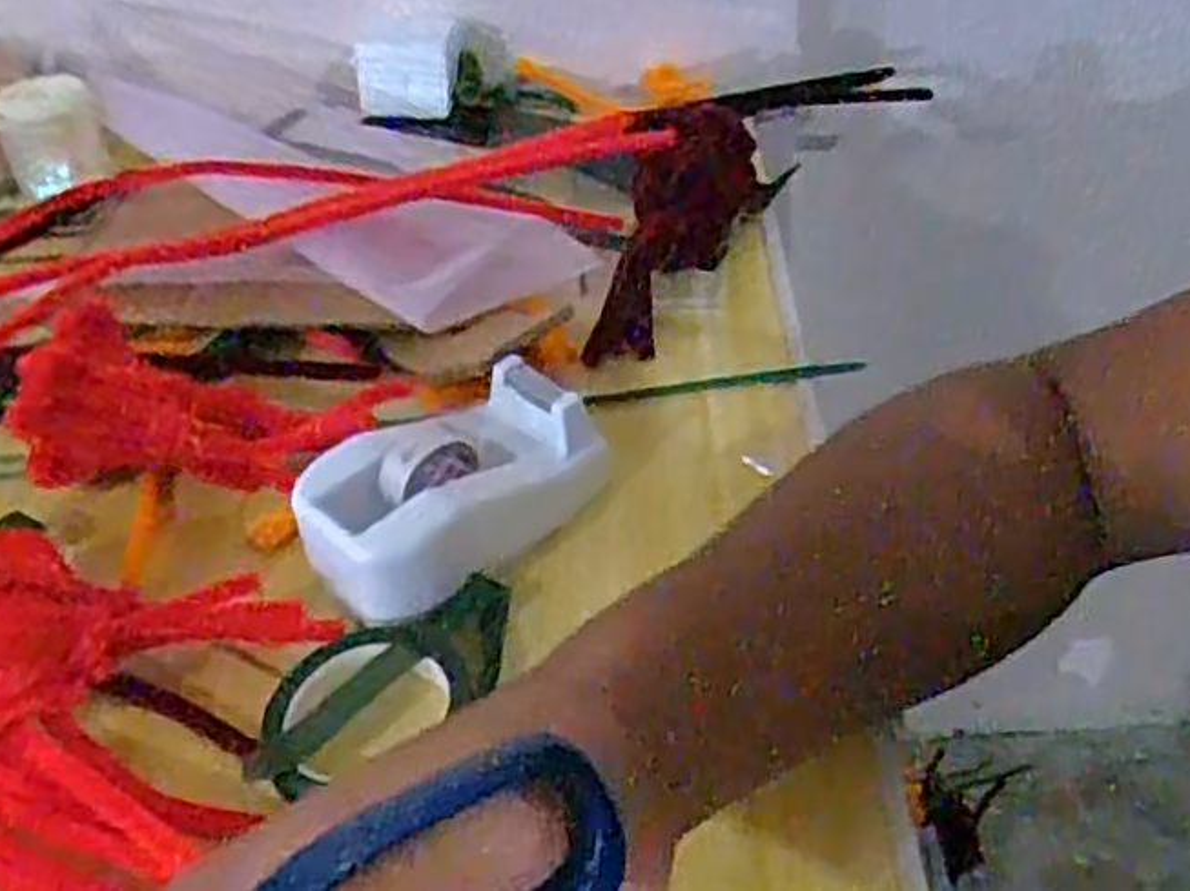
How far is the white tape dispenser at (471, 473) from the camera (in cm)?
39.1
